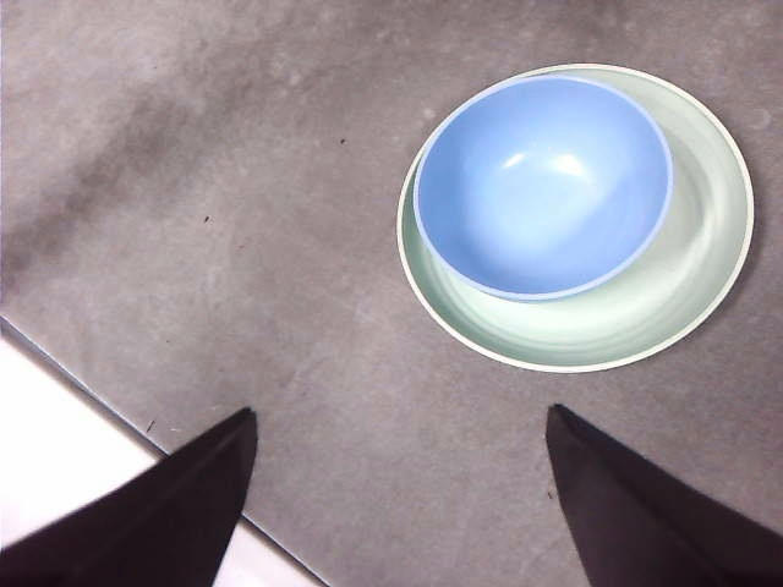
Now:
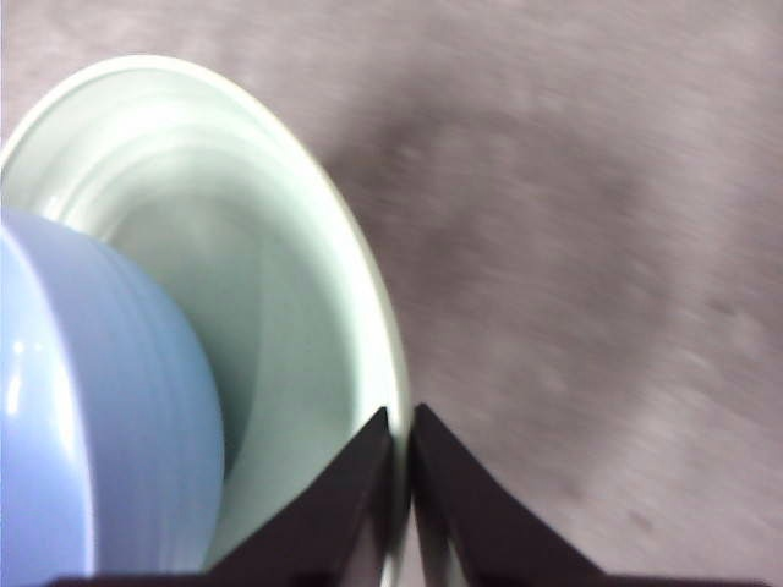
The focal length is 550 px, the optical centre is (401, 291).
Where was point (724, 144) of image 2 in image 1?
[717, 66]
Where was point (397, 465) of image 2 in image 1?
on the gripper
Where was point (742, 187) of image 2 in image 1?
[720, 90]
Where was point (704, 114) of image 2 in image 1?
[710, 48]
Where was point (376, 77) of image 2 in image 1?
out of view
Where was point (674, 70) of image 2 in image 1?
[700, 21]
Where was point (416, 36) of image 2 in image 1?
out of view
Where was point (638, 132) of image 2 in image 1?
[670, 49]
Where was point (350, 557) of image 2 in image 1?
on the gripper
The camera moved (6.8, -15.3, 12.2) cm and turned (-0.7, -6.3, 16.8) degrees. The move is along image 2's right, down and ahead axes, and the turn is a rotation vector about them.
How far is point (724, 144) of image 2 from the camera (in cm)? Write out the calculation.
Same point in image 1: (717, 66)
Lens distortion: small
With the camera's turn undone = (717, 66) rotated by (0.7, 6.3, -16.8) degrees = (716, -54)
Disparity in y = -54 - 144 = -198 px
Pixels from centre = -54 - 291 = -345 px
Depth = (focal length * move down - pixels from centre * move ahead) / disparity = (550 * (-15.3) - (-345) * 12.2) / (-198) = (-8415 - (-4209)) / (-198) = -4206 / (-198) = 21.2 cm
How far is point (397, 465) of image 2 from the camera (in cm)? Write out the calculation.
Same point in image 1: it moves with the camera, so can't triangulate
Depth ≈ 10.8 cm
